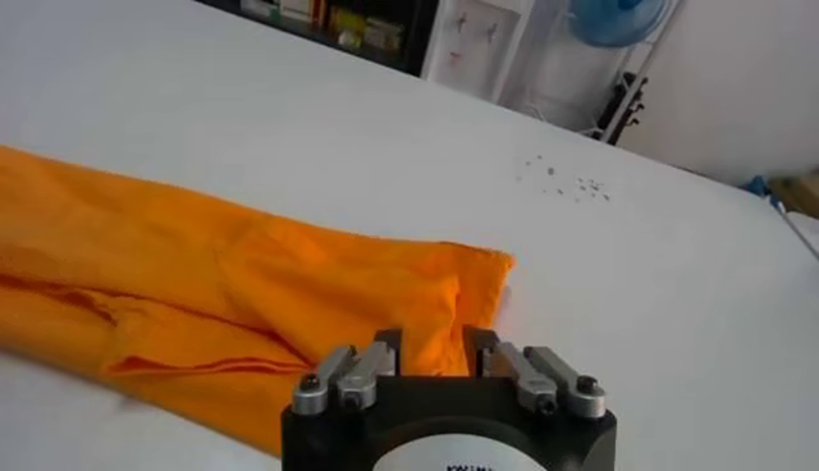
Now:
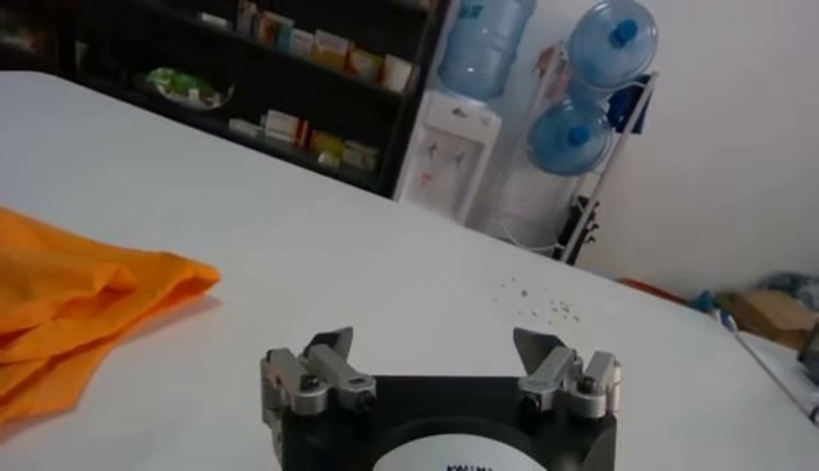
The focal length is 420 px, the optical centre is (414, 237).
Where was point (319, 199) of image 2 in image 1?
[332, 75]
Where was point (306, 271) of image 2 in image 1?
[318, 150]
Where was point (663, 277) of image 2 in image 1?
[711, 162]
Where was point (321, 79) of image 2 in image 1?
out of view
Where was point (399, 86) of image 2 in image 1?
out of view
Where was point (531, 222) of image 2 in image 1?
[569, 104]
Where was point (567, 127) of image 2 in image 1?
out of view
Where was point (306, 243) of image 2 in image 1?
[318, 121]
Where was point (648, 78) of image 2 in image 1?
out of view
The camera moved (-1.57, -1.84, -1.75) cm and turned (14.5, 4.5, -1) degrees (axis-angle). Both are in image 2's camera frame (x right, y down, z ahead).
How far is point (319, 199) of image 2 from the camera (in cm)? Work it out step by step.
In image 1: (332, 75)
Lens distortion: small
With the camera's turn undone = (332, 75) rotated by (-14.5, -4.5, 1) degrees = (305, 185)
Shift in x = 305 - 319 = -14 px
Pixels from centre = 305 - 414 = -109 px
Depth = (focal length × move right - pixels from centre × move ahead) / shift = (420 × (-1.57) - (-109) × (-1.75)) / (-14) = (-659.4 - 190.75) / (-14) = -850.15 / (-14) = 60.7 cm
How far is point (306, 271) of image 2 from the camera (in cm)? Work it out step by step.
In image 1: (318, 150)
Lens distortion: small
With the camera's turn undone = (318, 150) rotated by (-14.5, -4.5, 1) degrees = (285, 255)
Shift in x = 285 - 306 = -21 px
Pixels from centre = 285 - 414 = -129 px
Depth = (focal length × move right - pixels from centre × move ahead) / shift = (420 × (-1.57) - (-129) × (-1.75)) / (-21) = (-659.4 - 225.75) / (-21) = -885.15 / (-21) = 42.1 cm
